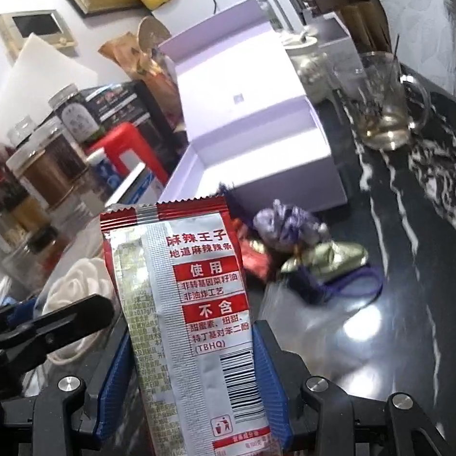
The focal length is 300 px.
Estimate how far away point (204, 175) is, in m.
0.51
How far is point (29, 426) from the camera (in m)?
0.06
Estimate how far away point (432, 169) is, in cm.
23.9
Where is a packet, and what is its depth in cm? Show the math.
Pixel: (189, 333)
Opposite edges: (135, 363), (252, 336)
Apparent size = sqrt((252 - 135)^2 + (363 - 336)^2) = 120 px
True size: about 4.5 cm
Distance = focal length * true size / apparent size = 300 * 4.5 / 120 = 11.2 cm
